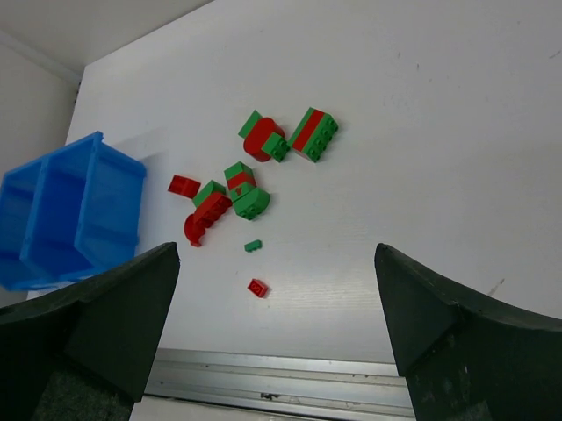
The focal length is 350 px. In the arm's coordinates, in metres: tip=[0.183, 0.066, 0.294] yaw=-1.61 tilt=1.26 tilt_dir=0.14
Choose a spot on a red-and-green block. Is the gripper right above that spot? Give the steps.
Red-and-green block: at (317, 129)
Going straight down, the gripper lands at: (408, 301)
Offset right in the picture ≈ -0.088 m
Offset up in the picture ≈ 0.227 m
Picture right, in the arm's axes = (cos(yaw), sin(yaw)) = (cos(-1.61), sin(-1.61)) = (-0.039, -0.999)
Picture up, in the arm's axes = (-sin(yaw), cos(yaw)) = (0.999, -0.039)
Move = offset right · picture right + offset up · picture up = -0.088 · (-0.039, -0.999) + 0.227 · (0.999, -0.039) = (0.230, 0.079) m
Goal = tip + move = (0.183, 0.066) + (0.230, 0.079) = (0.413, 0.145) m
Length of the move = √(0.230² + 0.079²) = 0.243 m
Lined up (within 0.02 m)? 0.243 ≥ 0.02, so no
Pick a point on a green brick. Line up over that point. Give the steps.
Green brick: at (212, 186)
Going straight down, the gripper lands at: (408, 301)
Offset right in the picture ≈ -0.265 m
Offset up in the picture ≈ 0.178 m
Picture right, in the arm's axes = (cos(yaw), sin(yaw)) = (cos(-1.61), sin(-1.61)) = (-0.039, -0.999)
Picture up, in the arm's axes = (-sin(yaw), cos(yaw)) = (0.999, -0.039)
Move = offset right · picture right + offset up · picture up = -0.265 · (-0.039, -0.999) + 0.178 · (0.999, -0.039) = (0.188, 0.258) m
Goal = tip + move = (0.183, 0.066) + (0.188, 0.258) = (0.371, 0.324) m
Length of the move = √(0.188² + 0.258²) = 0.319 m
Lined up before moving (within 0.02 m)? 0.319 ≥ 0.02, so no
